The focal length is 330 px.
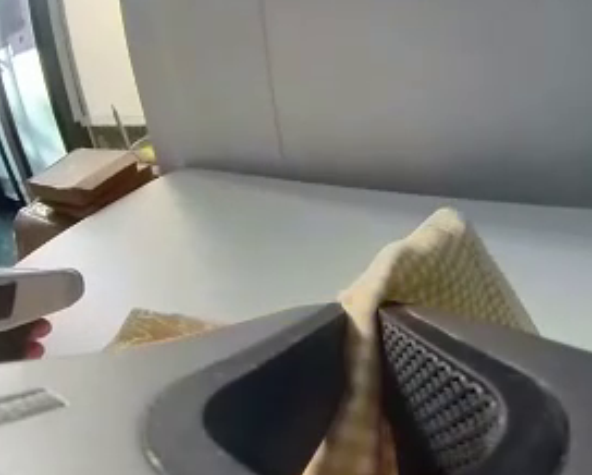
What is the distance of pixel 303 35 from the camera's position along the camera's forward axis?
0.55 meters

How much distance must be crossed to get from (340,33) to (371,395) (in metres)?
0.59

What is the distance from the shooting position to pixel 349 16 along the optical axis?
1.607ft

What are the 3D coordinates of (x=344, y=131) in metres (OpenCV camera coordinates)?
(0.095, -0.209, 0.628)

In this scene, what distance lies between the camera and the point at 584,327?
28.0cm

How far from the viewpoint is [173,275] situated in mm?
500

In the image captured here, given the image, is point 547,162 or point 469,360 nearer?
point 469,360

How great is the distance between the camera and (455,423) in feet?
0.25

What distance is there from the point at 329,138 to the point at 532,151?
40.6 centimetres

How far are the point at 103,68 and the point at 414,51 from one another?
1315 mm

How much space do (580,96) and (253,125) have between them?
673 millimetres

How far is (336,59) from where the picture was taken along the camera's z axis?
0.55 m

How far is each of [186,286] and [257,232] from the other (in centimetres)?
14.8

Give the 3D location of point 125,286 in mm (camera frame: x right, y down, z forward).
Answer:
(-252, 80, 493)

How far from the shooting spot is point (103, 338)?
0.42 meters

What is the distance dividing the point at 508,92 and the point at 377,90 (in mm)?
243

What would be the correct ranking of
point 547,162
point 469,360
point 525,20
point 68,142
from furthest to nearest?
1. point 68,142
2. point 547,162
3. point 525,20
4. point 469,360

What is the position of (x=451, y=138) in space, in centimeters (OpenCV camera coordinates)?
(28.7, -17.6, 54.2)

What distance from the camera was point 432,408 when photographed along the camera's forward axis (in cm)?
8.7

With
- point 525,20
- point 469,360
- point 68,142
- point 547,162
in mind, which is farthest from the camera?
point 68,142

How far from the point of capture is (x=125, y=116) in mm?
1283

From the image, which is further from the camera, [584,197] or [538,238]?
[584,197]

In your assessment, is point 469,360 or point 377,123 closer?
point 469,360
